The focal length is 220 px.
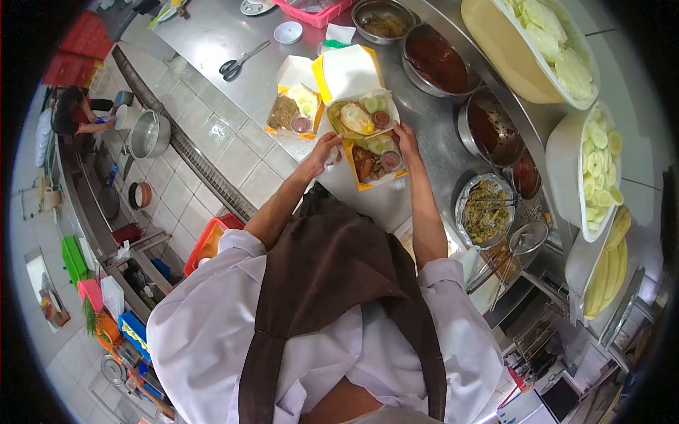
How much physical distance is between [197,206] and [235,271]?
5.541ft

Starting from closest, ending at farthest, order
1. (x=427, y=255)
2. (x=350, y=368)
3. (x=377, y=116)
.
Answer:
(x=350, y=368)
(x=427, y=255)
(x=377, y=116)

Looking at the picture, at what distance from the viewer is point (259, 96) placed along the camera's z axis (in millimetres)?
601

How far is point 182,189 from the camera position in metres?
1.446

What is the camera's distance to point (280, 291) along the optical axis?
21.3 cm

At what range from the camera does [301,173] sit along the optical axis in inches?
20.30

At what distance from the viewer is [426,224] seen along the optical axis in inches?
18.57

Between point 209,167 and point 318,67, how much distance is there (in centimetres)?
144.4

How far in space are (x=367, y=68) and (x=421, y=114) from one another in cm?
24.7

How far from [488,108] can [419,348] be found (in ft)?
2.616

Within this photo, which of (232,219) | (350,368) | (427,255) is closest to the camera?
(350,368)

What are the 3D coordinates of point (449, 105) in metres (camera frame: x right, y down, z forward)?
(0.357, -0.392, 0.604)

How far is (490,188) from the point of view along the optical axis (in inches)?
24.37

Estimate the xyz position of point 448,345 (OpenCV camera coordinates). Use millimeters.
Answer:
(116, 140, 193)

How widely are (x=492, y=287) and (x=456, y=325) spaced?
0.761 metres

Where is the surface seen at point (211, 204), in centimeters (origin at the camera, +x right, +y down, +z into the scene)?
(-106.3, -12.5, 151.0)

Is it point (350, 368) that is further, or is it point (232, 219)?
point (232, 219)

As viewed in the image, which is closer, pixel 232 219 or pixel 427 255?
pixel 427 255

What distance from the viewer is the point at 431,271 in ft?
1.276

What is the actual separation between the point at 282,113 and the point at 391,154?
0.351m

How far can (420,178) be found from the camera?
1.659 ft

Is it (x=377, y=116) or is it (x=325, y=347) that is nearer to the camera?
(x=325, y=347)

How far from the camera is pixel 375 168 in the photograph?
62.1cm
